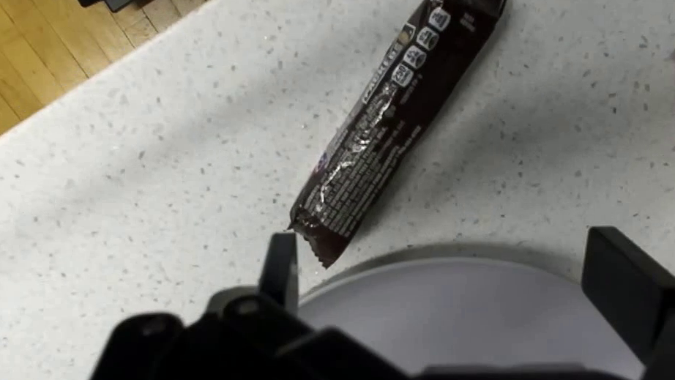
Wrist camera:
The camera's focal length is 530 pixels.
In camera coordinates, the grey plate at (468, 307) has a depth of 27.0 centimeters.
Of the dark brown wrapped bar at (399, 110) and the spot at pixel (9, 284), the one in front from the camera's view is the dark brown wrapped bar at (399, 110).
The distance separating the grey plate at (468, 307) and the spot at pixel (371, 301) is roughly 4.9 centimeters.
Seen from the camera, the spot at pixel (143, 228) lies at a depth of 26.4 centimeters.
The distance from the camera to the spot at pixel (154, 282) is 27.3 centimeters.
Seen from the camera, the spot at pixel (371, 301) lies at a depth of 27.1 centimeters.
